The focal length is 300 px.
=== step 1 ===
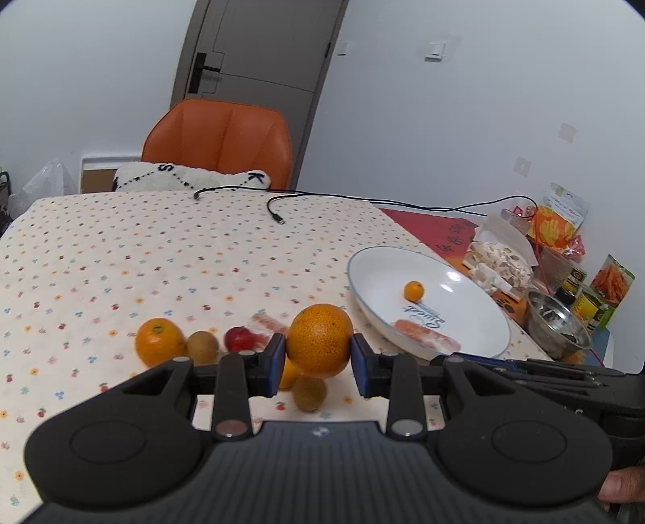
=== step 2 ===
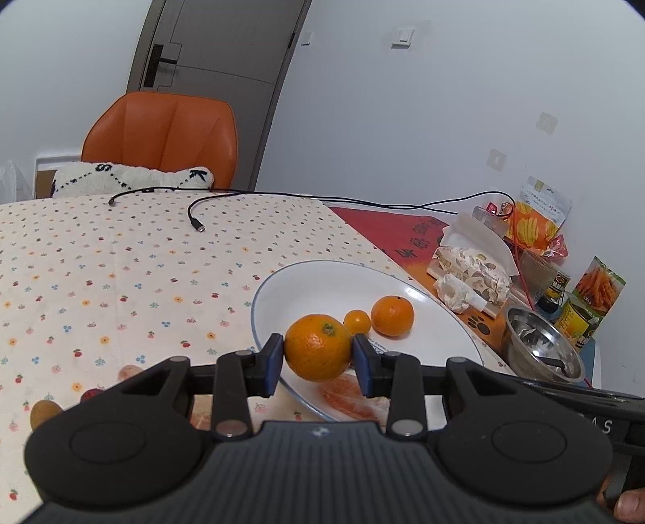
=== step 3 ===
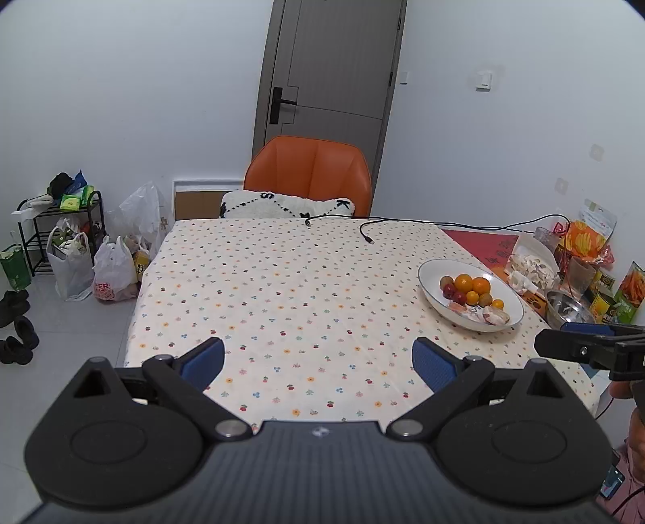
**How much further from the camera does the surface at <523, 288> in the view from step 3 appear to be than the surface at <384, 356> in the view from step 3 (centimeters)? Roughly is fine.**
The gap is 19 cm.

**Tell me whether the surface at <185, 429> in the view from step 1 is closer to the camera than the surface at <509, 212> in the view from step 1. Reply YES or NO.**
YES

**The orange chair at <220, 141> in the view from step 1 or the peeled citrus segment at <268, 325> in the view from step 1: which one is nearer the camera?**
I'd say the peeled citrus segment.

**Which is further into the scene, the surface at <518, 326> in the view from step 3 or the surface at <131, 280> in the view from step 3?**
The surface at <131, 280> in the view from step 3.

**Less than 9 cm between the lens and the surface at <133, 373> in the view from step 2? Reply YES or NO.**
NO

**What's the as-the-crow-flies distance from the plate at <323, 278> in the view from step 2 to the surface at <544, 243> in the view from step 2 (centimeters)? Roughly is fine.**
The distance is about 64 cm.

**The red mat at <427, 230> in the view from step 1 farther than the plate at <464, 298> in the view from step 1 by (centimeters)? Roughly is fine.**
The gap is 30 cm.

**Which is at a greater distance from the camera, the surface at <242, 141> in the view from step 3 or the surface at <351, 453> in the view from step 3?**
The more distant is the surface at <242, 141> in the view from step 3.

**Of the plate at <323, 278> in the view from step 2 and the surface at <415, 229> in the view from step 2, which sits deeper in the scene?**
The farther one is the surface at <415, 229> in the view from step 2.

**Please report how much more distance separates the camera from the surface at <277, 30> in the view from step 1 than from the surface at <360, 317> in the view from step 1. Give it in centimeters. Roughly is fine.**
Roughly 99 cm.

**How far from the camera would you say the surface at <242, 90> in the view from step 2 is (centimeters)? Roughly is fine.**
About 145 cm.

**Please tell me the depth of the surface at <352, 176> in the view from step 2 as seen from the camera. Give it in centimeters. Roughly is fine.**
Roughly 119 cm from the viewpoint.

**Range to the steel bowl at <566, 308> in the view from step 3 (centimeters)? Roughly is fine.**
48 cm or so.

